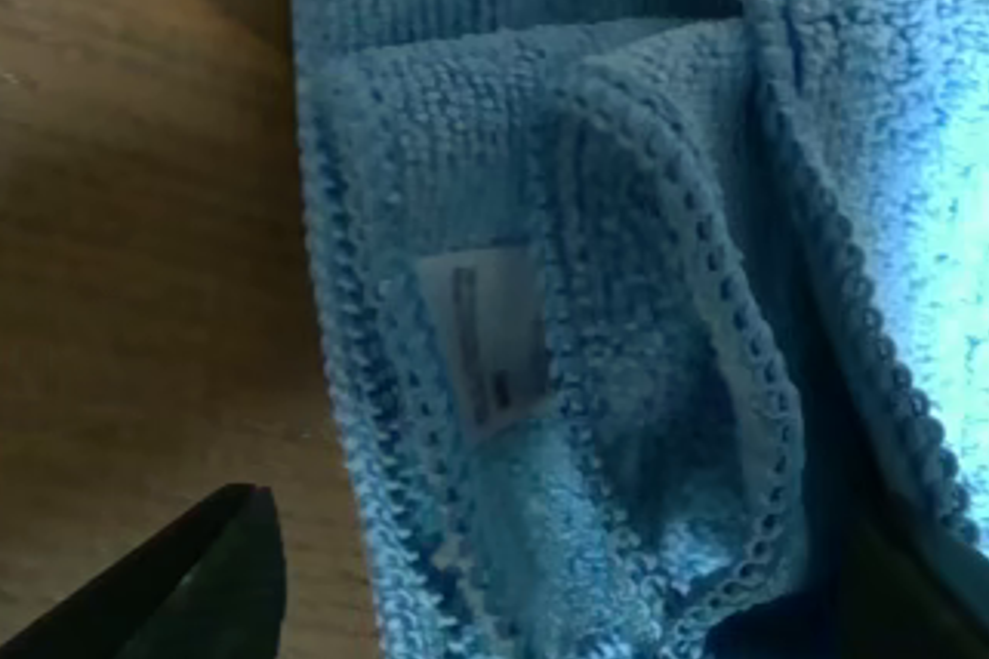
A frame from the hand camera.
What would it take, sideways and vertically, for the arm to point at the small white tag? Answer in a sentence. To point right at the small white tag, I need to shift 0.7 cm to the left and 1.5 cm up.
How far in front of the tool tip does the small white tag sit along the tool axis, ignoring sideways offset? Answer in a sentence. The remaining forward travel before the fingers are even with the small white tag is 1.1 cm.
